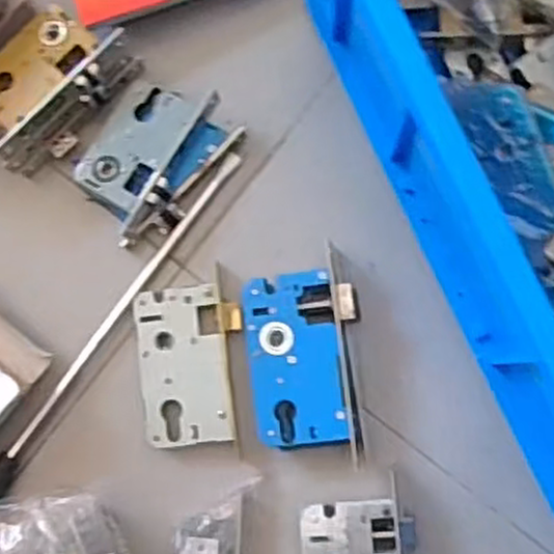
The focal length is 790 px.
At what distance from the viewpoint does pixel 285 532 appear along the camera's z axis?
0.561m

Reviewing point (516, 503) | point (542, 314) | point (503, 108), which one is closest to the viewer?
point (542, 314)

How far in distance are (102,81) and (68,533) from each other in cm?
31.3

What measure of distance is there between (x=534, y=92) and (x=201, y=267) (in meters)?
0.263

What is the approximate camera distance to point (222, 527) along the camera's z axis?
551mm

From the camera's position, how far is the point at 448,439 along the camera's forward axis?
57.3cm

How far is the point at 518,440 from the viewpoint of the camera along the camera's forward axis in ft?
1.806

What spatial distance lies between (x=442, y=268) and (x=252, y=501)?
8.39 inches

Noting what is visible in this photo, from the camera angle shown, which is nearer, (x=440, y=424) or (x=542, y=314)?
(x=542, y=314)

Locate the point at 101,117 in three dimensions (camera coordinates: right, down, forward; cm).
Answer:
(-13.2, -12.0, 59.4)

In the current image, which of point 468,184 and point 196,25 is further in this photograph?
point 196,25

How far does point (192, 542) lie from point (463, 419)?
0.690ft

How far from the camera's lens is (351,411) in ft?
1.766

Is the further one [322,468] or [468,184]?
[322,468]

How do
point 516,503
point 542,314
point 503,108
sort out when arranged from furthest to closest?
point 516,503 > point 503,108 > point 542,314

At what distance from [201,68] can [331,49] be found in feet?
0.333

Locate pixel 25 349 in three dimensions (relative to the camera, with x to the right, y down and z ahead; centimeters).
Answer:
(-18.0, 5.2, 56.3)

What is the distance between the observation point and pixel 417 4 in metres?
0.574

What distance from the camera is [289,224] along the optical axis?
598 mm

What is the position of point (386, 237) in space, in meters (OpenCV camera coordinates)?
(0.081, -0.030, 0.588)

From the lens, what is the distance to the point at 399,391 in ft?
1.909

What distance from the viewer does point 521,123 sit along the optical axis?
1.640 feet

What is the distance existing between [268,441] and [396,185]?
0.205 m
